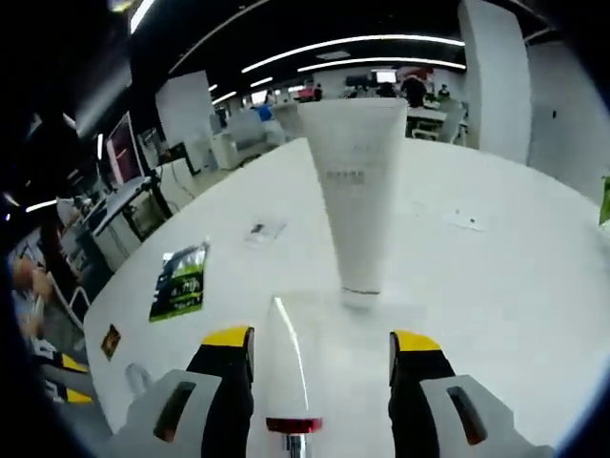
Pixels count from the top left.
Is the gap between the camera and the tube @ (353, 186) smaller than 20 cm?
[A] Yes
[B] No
[A] Yes
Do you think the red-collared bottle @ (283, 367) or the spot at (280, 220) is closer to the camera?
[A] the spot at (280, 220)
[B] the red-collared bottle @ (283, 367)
[B] the red-collared bottle @ (283, 367)
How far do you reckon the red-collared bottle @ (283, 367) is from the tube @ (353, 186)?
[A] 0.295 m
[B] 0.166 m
[B] 0.166 m
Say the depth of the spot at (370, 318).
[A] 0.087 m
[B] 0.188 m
[B] 0.188 m
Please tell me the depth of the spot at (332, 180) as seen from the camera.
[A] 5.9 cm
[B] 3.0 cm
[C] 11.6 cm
[C] 11.6 cm
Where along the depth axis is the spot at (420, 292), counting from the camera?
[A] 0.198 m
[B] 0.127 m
[A] 0.198 m
